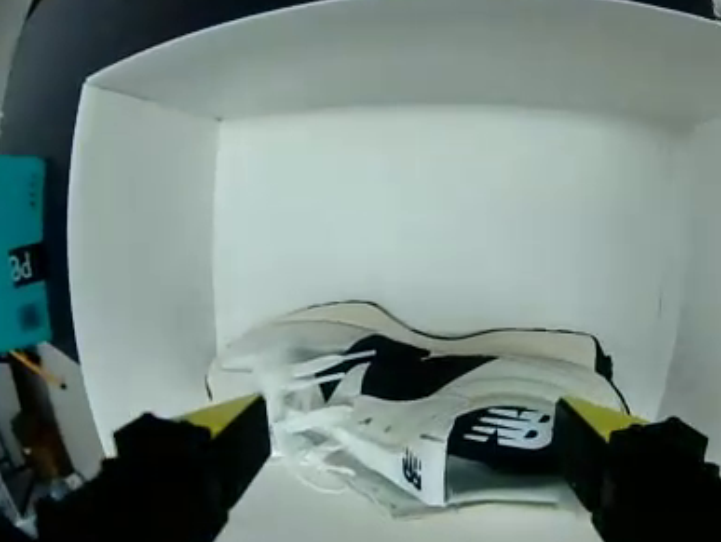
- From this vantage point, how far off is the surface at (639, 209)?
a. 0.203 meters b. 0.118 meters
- a
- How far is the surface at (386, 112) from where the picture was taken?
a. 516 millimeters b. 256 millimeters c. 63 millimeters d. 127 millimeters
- b
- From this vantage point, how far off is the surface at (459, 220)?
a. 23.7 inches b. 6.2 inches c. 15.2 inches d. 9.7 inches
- d
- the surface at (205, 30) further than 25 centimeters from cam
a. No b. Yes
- a
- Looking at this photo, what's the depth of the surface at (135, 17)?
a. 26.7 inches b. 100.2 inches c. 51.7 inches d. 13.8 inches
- d
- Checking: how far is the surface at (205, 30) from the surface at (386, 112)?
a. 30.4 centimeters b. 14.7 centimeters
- b
